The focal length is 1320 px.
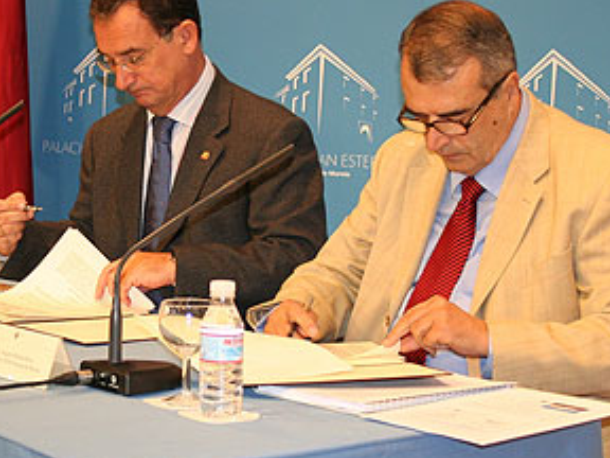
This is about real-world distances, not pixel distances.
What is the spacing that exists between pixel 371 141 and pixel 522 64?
0.50 metres

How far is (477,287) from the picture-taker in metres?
2.32

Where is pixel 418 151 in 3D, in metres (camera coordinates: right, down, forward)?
(0.22, -0.15, 2.60)

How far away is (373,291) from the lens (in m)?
2.56

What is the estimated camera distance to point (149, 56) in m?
3.05

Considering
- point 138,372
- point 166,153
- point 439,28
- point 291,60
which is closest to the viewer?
point 138,372

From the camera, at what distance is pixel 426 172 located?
2566mm

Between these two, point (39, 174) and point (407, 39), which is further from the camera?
point (39, 174)

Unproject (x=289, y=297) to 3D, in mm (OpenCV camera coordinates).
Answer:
(-31, 134, 2569)

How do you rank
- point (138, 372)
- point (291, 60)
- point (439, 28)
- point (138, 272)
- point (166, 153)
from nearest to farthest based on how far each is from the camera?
1. point (138, 372)
2. point (439, 28)
3. point (138, 272)
4. point (166, 153)
5. point (291, 60)

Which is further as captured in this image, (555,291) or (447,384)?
(555,291)

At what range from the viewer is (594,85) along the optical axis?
3.57m

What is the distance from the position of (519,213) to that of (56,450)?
115 cm

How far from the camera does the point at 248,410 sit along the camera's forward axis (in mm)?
1672

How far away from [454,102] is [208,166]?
92cm

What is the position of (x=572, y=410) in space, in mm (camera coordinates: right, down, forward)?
(348, 237, 1760)

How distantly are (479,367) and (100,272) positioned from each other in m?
0.80

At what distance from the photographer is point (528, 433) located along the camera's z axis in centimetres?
160

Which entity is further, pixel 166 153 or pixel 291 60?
pixel 291 60

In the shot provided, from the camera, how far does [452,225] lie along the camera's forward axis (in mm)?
2482

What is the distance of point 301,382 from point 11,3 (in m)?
2.78

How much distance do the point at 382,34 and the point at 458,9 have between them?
1610 mm

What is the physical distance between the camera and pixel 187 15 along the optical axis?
310 centimetres
